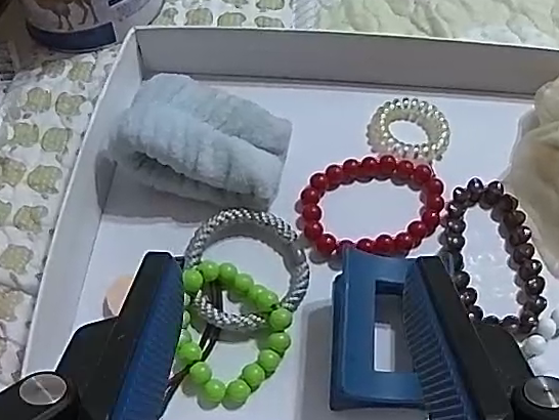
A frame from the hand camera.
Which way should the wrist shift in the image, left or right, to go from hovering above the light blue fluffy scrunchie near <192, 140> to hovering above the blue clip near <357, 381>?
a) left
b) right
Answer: b
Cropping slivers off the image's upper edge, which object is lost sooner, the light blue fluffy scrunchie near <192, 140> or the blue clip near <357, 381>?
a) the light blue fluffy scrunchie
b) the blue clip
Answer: a
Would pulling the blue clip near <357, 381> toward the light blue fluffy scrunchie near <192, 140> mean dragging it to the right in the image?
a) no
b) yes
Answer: a
